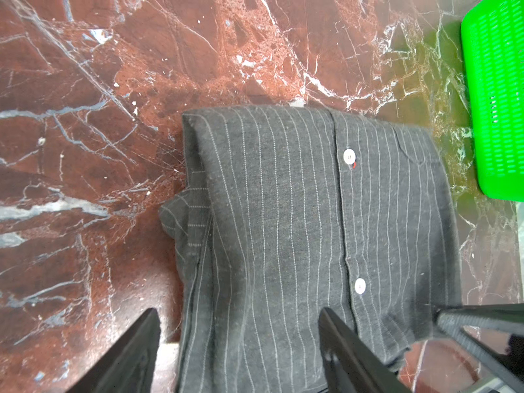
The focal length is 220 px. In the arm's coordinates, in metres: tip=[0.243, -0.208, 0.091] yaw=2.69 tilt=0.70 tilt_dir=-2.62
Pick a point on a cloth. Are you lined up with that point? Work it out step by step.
Cloth: at (290, 225)
Spot straight below the gripper: (201, 288)
Error right in the picture ≈ 0.061 m
Error up in the picture ≈ 0.036 m
Picture right, in the arm's axes = (cos(yaw), sin(yaw)) = (cos(2.69), sin(2.69)) = (-0.900, 0.436)
Picture up, in the arm's axes = (-sin(yaw), cos(yaw)) = (-0.436, -0.900)
Move = error right × picture right + error up × picture up = 0.061 × (-0.900, 0.436) + 0.036 × (-0.436, -0.900) = (-0.071, -0.006) m
Goal = tip + move = (0.243, -0.208) + (-0.071, -0.006) = (0.172, -0.214) m
Length of the move = √((-0.071)² + (-0.006)²) = 0.071 m
Lined up (within 0.02 m)? 0.071 ≥ 0.02, so no
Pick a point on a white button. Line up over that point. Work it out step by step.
White button: at (359, 284)
Spot straight below the gripper: (201, 288)
Error right in the picture ≈ 0.134 m
Error up in the picture ≈ -0.011 m
Picture right, in the arm's axes = (cos(yaw), sin(yaw)) = (cos(2.69), sin(2.69)) = (-0.900, 0.436)
Picture up, in the arm's axes = (-sin(yaw), cos(yaw)) = (-0.436, -0.900)
Move = error right × picture right + error up × picture up = 0.134 × (-0.900, 0.436) + (-0.011) × (-0.436, -0.900) = (-0.116, 0.068) m
Goal = tip + move = (0.243, -0.208) + (-0.116, 0.068) = (0.127, -0.140) m
Length of the move = √((-0.116)² + 0.068²) = 0.134 m
Lined up already (within 0.02 m)? 0.134 ≥ 0.02, so no
